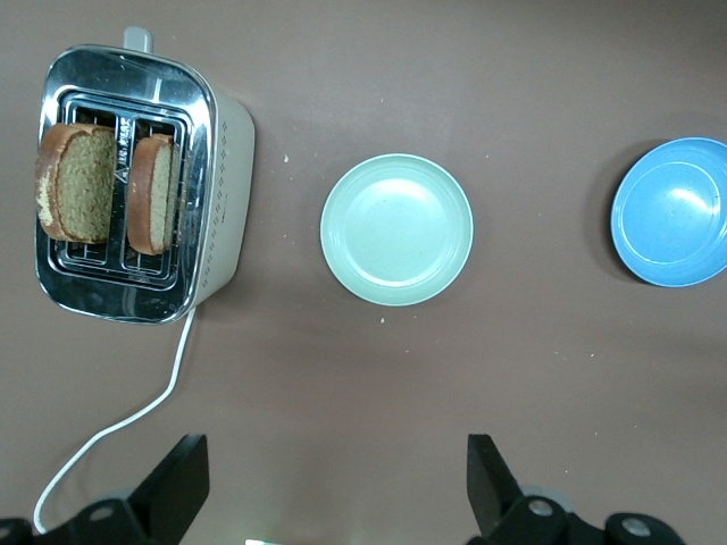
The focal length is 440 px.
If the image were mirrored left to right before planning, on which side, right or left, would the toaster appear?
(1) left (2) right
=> 2
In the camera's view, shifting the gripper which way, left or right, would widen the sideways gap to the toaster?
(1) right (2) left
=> 1
